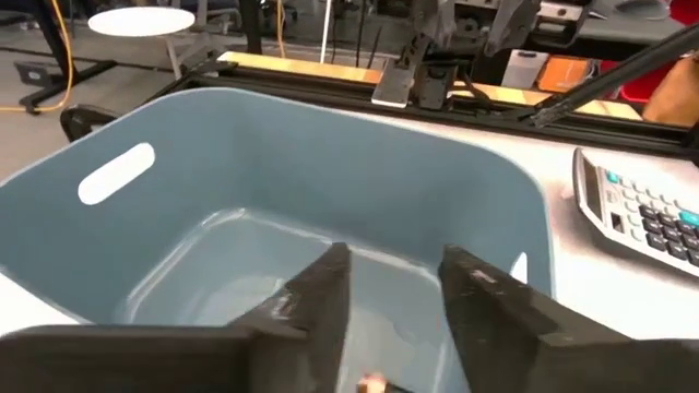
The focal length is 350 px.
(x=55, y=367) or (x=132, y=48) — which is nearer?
(x=55, y=367)

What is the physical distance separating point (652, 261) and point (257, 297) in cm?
37.2

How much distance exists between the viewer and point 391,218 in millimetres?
297

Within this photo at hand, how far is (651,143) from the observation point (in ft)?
1.58

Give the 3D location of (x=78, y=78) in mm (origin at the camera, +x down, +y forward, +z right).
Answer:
(-939, 2680, -2104)

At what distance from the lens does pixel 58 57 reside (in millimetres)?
2438

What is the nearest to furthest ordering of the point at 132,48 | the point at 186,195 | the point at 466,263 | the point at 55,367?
the point at 55,367 → the point at 466,263 → the point at 186,195 → the point at 132,48

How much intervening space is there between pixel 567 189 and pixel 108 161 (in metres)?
0.46

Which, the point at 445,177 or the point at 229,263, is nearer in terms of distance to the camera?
the point at 445,177

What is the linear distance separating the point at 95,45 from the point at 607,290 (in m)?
4.11

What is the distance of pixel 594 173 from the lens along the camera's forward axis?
379 mm

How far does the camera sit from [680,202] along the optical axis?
0.38m

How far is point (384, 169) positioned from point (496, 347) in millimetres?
211

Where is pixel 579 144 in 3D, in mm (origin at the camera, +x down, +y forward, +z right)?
(-78, 491, 317)

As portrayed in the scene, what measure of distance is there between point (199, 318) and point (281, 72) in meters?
0.45

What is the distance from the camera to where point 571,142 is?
49.2 cm

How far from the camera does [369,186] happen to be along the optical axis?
0.939 ft

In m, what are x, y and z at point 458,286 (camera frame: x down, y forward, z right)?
(0.021, 0.087, 0.026)

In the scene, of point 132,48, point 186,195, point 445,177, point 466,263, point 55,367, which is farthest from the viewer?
point 132,48

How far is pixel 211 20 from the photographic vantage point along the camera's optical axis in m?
2.99

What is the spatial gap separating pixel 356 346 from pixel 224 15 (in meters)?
3.33

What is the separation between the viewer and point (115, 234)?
24.2 centimetres

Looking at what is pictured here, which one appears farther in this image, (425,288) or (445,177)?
(425,288)
